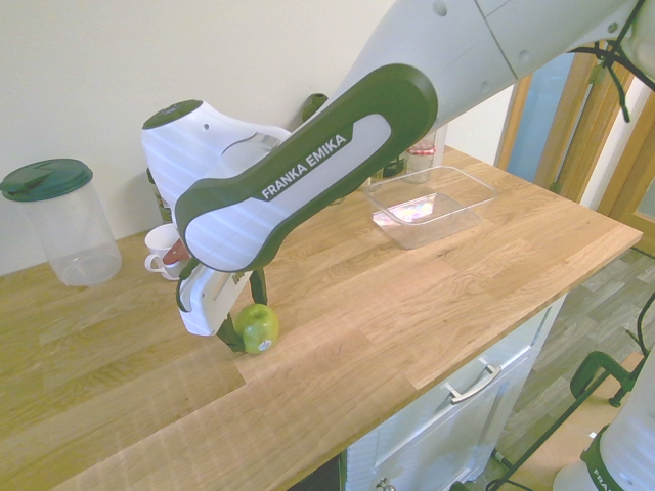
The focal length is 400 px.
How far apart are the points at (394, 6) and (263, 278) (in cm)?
43.9
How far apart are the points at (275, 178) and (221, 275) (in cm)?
23.9
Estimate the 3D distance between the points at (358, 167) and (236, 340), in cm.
37.1
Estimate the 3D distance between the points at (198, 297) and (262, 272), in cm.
17.4
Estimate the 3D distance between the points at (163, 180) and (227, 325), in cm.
21.7
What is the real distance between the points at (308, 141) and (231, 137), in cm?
14.7
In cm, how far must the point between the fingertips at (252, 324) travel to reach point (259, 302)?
4.1
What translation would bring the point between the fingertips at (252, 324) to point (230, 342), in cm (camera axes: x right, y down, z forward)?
-2.3, 1.6, -4.8
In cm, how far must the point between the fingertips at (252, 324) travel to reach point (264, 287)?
6.1
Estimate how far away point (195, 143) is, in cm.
41.0
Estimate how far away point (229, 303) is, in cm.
53.2
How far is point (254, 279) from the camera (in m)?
0.628
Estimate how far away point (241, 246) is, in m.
0.347
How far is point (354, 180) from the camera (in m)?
0.309
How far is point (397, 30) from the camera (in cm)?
27.9
